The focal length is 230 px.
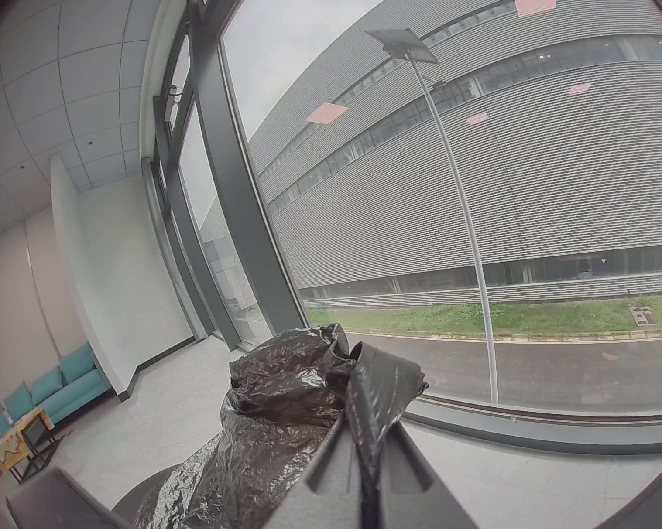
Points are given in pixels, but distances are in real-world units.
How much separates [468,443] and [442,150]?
0.775 metres

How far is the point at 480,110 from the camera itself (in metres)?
0.335

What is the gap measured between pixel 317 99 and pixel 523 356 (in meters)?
0.888

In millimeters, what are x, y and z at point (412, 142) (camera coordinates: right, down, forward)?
(173, -276, 455)

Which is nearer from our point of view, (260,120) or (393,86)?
(393,86)

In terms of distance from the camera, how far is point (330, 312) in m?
0.869

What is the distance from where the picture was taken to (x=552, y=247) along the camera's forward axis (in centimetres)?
30.5

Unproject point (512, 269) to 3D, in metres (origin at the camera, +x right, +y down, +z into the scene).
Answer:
(0.371, 0.002, 0.375)

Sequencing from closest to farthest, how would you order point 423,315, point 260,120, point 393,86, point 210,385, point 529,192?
point 529,192
point 393,86
point 423,315
point 260,120
point 210,385

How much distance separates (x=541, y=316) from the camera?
346mm

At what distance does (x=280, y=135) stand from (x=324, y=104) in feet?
0.746

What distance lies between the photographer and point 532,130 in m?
0.279

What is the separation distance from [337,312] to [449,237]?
1.681 ft

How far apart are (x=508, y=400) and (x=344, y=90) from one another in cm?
96.4

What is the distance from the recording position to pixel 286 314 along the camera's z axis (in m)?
0.977

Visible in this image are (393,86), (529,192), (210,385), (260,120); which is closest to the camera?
(529,192)

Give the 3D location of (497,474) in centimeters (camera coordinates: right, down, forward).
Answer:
(39.7, 52.0, 32.1)

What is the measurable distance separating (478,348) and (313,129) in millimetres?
775

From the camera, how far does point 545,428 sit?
327 millimetres

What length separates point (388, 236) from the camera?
1.896 ft

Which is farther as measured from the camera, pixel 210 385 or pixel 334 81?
pixel 210 385

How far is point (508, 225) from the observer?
0.363m

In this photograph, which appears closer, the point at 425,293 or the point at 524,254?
the point at 524,254
